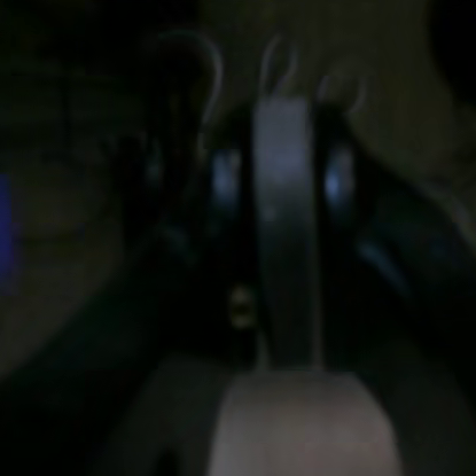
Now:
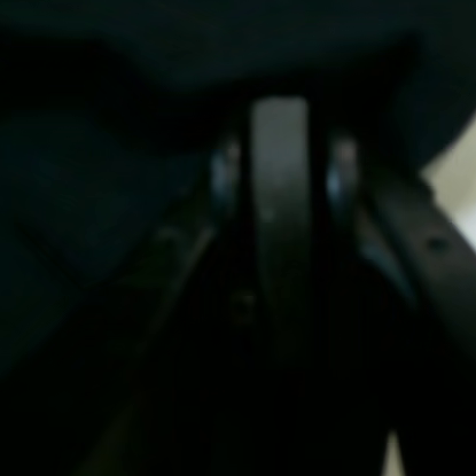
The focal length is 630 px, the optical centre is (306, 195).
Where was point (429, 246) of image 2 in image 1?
on the gripper
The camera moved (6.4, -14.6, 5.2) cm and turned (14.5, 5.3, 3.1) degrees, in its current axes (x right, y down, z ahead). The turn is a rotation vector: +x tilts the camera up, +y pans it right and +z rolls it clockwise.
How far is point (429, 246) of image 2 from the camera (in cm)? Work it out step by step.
Same point in image 1: it moves with the camera, so can't triangulate
Depth ≈ 8.3 cm
